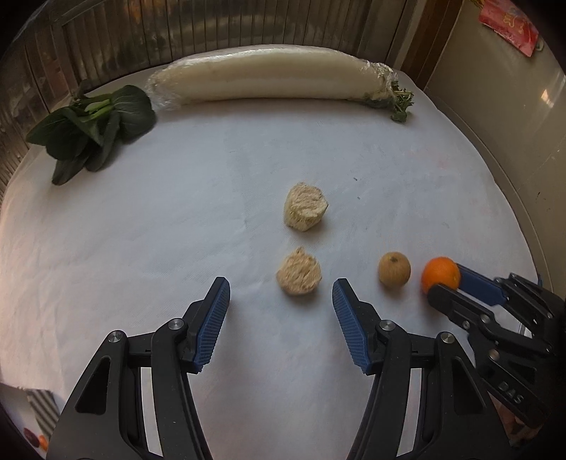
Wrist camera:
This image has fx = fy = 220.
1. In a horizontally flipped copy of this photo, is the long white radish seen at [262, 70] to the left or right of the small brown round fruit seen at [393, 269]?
right
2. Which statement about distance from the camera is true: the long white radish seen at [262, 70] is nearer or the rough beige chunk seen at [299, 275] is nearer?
the rough beige chunk is nearer
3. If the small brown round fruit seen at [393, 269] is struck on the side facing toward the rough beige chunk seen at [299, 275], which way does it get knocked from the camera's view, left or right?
right
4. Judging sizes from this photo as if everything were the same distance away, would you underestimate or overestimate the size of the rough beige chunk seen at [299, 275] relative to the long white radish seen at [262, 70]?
overestimate
